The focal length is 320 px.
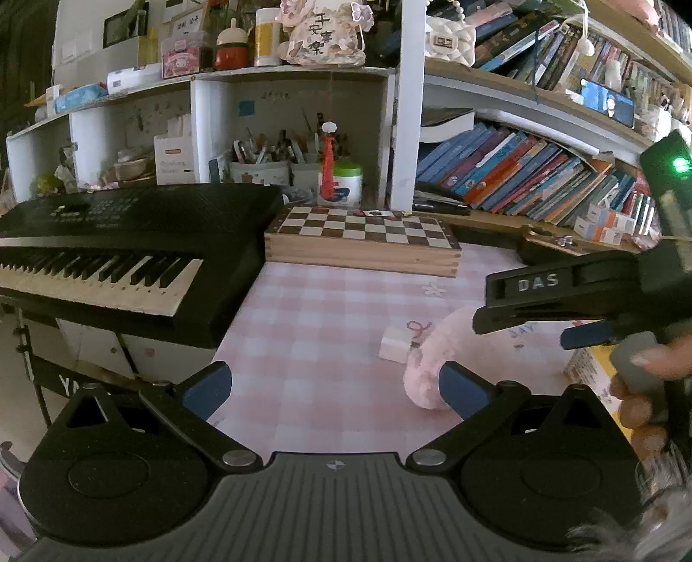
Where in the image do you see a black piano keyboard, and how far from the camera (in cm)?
(108,260), 43.3 cm

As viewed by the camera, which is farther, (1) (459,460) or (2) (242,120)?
(2) (242,120)

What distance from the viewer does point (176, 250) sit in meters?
0.439

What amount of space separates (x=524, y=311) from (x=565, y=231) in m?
0.650

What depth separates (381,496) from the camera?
5.0cm

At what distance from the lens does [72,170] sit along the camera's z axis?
63.0cm

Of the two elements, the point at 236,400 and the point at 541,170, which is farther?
the point at 541,170

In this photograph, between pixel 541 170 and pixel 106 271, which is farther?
pixel 541 170

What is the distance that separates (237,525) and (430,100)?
0.821 m

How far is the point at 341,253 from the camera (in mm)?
456

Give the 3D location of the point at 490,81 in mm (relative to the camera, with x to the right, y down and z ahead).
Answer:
(278, -367, 439)

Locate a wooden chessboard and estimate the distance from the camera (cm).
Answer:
(363, 238), 45.0 cm

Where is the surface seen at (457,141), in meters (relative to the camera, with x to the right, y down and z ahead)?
(0.245, -0.292, 0.565)

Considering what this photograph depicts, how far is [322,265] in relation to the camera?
46.9 cm

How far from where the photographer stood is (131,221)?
0.498 metres

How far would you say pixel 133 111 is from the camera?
0.735 m

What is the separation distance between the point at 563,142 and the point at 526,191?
0.491 ft

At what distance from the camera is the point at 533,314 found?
144 mm

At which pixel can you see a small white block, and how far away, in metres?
(396, 344), 0.304 metres

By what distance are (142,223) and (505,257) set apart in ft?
2.161
